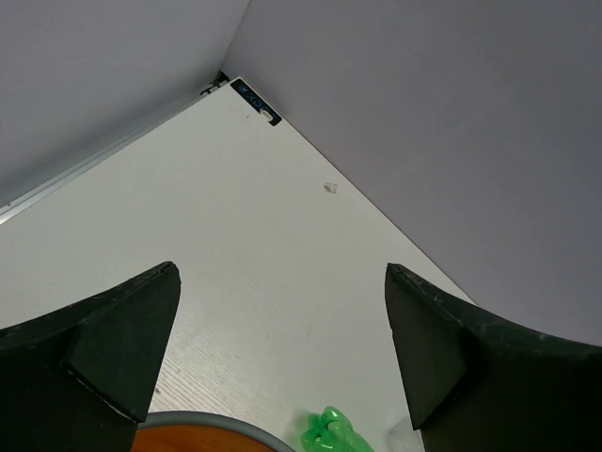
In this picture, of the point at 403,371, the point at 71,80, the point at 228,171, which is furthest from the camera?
the point at 228,171

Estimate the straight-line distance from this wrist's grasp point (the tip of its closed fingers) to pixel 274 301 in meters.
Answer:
0.395

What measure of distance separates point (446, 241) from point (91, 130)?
62.2 centimetres

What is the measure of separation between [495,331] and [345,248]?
22.44 inches

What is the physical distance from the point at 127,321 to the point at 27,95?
0.372 meters

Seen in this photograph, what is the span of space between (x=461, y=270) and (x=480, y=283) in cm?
4.5

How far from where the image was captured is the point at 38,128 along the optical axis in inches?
16.14

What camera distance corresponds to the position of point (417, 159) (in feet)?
2.061

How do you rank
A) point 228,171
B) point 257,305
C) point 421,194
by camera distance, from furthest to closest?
point 421,194
point 228,171
point 257,305

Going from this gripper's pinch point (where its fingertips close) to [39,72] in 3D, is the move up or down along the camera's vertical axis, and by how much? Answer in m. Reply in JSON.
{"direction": "up", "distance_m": 0.167}

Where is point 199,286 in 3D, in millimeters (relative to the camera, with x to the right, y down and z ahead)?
(-124, 76, 488)

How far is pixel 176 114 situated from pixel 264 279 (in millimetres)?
300

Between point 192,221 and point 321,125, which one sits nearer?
point 192,221

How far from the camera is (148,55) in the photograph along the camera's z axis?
18.80 inches

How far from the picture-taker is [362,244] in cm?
67.0

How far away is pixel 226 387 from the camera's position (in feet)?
1.477

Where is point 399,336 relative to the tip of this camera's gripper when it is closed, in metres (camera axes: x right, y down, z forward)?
(0.042, 0.020, -0.021)

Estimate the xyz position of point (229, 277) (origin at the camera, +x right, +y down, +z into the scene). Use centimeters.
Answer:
(-8.9, 6.6, 51.6)

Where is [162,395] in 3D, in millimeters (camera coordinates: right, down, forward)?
(-148, 187, 412)

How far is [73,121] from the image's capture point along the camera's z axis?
1.484ft

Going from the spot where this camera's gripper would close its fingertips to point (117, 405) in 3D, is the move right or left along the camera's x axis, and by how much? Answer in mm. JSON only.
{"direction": "left", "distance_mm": 42}

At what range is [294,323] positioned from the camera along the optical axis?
534 mm

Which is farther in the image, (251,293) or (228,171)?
(228,171)

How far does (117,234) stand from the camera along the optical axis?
1.523 ft

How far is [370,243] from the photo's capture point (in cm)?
68.1

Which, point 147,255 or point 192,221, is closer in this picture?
point 147,255

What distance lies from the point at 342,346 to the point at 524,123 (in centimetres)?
41.4
